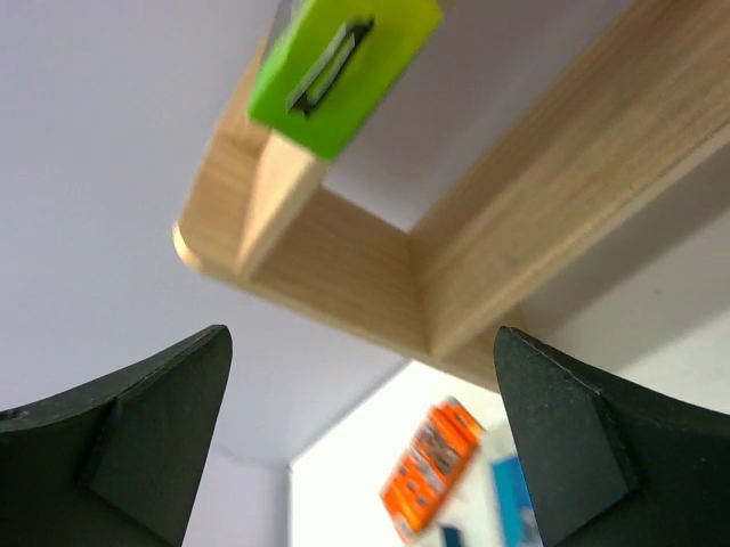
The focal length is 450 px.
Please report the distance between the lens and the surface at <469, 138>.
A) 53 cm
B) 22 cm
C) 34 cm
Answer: A
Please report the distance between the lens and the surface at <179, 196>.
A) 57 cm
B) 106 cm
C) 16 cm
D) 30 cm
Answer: A
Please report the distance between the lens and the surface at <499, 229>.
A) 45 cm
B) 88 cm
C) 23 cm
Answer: A
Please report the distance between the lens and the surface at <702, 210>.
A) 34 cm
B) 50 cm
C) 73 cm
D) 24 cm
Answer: B
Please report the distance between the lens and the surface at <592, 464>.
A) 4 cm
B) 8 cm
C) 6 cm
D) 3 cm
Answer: B
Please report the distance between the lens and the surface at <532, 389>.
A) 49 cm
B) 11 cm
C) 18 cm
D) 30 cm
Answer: B
